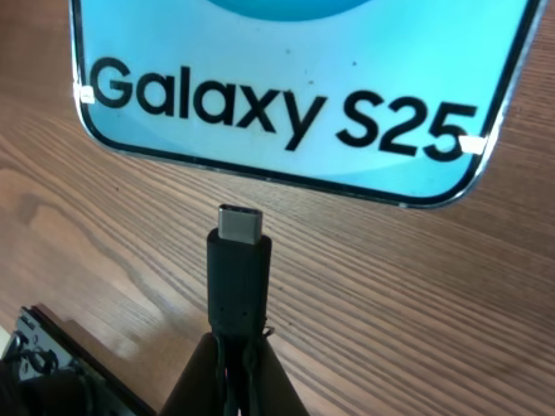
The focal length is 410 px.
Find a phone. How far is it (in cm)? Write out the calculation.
Pixel: (322, 82)
Opposite edges: (75, 92), (511, 92)
Span in the image = 511 - 75 = 436 px
True span ~ 6.8 cm
Distance = focal length * true span / span in the image = 410 * 6.8 / 436 = 6.4 cm
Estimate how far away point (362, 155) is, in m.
0.061
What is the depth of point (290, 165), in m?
0.066
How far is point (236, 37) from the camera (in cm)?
6.1
